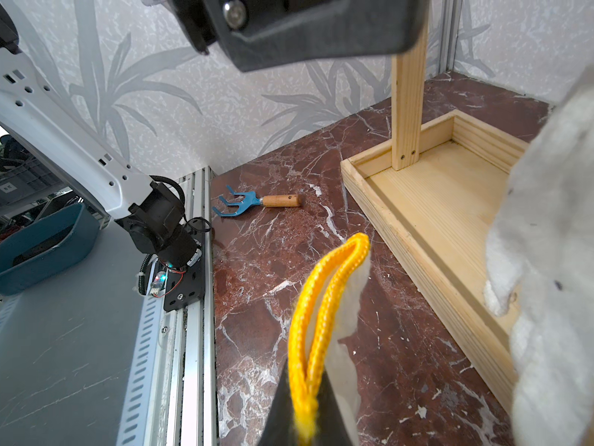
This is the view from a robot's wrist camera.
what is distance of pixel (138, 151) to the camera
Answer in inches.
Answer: 26.0
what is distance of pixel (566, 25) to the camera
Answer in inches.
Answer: 17.3
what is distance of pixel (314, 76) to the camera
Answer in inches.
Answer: 25.6
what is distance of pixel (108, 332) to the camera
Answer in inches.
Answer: 17.2
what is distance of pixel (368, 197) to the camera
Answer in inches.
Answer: 15.2
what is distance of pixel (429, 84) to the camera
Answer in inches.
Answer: 25.8
